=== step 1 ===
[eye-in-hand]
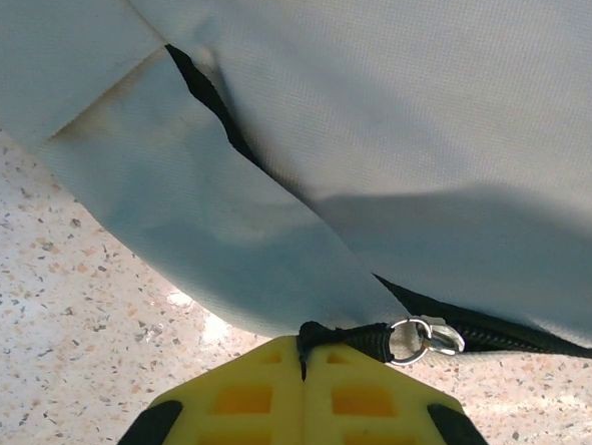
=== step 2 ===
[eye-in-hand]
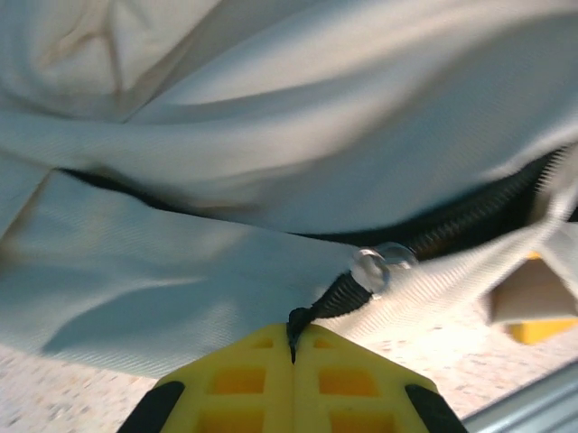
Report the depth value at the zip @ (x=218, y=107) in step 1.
129 millimeters
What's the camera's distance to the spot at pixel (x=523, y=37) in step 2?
121 millimeters
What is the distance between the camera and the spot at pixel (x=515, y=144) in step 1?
140 millimeters
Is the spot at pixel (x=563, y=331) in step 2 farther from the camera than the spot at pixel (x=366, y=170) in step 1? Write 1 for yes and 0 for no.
1
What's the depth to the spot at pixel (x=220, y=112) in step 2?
119 millimeters
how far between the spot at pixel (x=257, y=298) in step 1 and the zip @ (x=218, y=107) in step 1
66 millimeters
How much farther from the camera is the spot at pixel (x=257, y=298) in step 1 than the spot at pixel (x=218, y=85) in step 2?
20 millimeters
